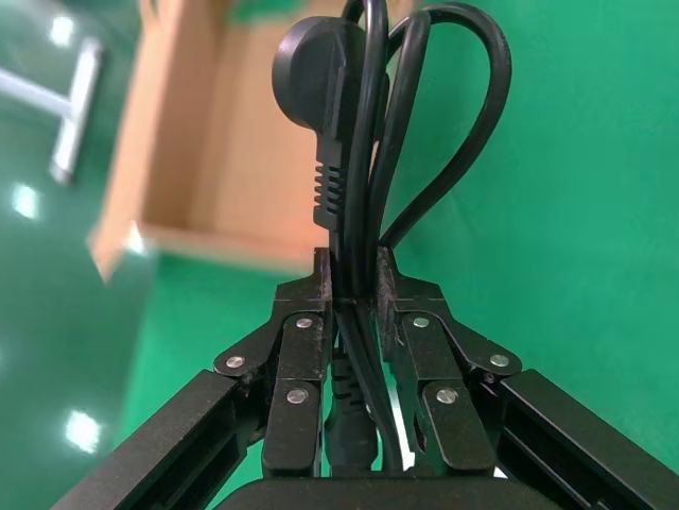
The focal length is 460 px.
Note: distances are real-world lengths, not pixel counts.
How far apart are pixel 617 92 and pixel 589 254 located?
0.094 m

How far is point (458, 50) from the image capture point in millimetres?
305

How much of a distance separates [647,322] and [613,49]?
0.517 feet

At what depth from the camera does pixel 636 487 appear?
7.7cm

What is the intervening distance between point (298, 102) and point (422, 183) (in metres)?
0.171

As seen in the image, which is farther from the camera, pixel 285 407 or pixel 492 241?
pixel 492 241

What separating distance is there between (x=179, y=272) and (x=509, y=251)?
0.251 metres

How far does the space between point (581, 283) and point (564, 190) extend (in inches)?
2.17

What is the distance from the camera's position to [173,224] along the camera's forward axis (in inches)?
14.26

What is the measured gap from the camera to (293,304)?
0.133 meters

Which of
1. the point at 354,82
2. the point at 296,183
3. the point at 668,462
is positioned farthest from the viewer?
the point at 296,183

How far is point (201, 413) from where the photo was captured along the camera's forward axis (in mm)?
91

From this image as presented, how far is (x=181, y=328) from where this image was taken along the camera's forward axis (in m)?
0.368

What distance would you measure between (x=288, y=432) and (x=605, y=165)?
25.9cm

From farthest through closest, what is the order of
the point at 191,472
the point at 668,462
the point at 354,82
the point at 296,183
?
the point at 296,183 → the point at 668,462 → the point at 354,82 → the point at 191,472

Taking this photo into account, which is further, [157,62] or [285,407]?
[157,62]

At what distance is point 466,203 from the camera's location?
296 millimetres

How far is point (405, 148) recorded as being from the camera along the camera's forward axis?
314mm

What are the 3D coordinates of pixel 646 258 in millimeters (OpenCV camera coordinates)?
(170, 2, 258)

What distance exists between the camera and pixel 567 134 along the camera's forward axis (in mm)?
277

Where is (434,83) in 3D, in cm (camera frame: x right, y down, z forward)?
(6.3, -11.4, 31.0)

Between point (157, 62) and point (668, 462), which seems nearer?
point (668, 462)

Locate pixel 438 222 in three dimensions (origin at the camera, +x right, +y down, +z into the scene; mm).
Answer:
(64, -21, 302)
